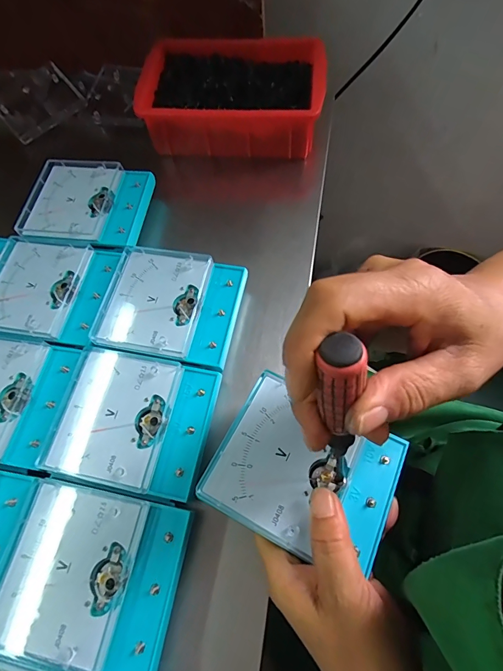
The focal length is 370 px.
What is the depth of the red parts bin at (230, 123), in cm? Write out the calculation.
Edges: (134, 98), (324, 98)
Physical span ~ 22.3 cm
Span in pixels = 324 - 134 = 190 px
Distance from the camera = focal length * physical span / span in pixels = 370 * 22.3 / 190 = 43.4 cm
